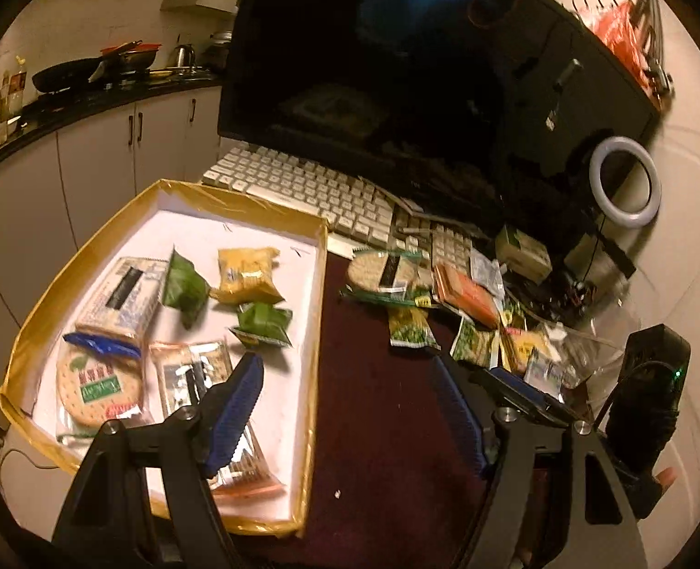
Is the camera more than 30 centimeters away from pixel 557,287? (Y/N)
Y.
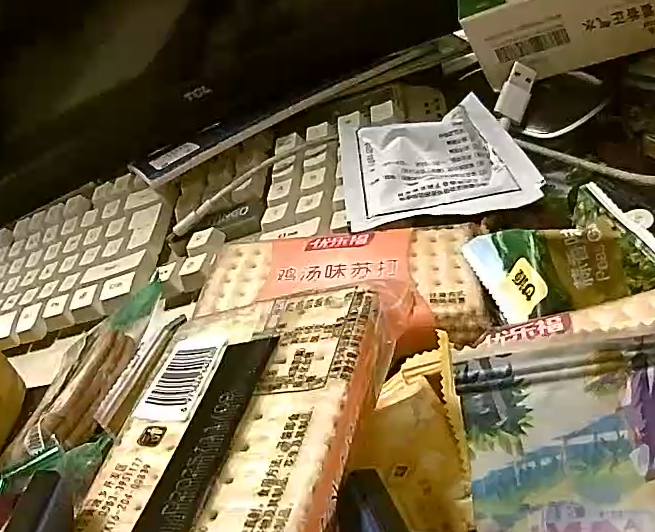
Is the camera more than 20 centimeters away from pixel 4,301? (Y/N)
Y.
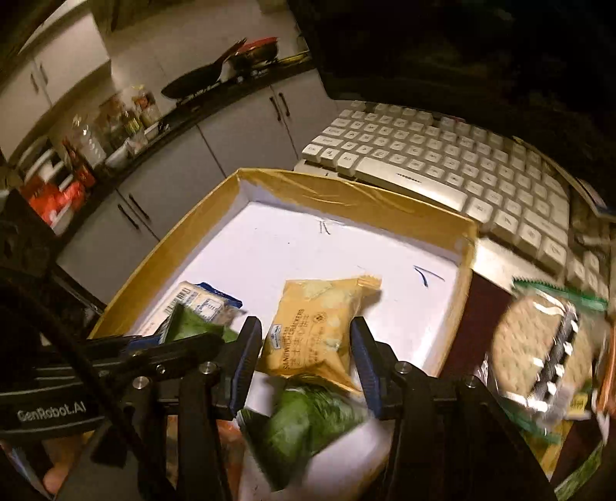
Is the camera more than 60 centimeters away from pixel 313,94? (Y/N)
Y.
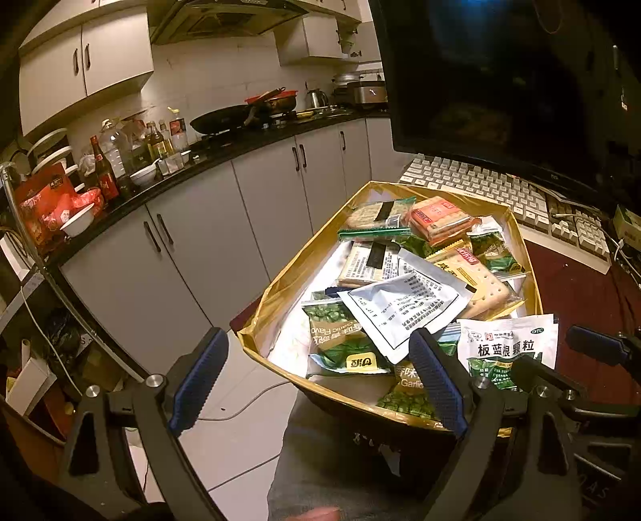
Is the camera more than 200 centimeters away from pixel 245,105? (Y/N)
N.
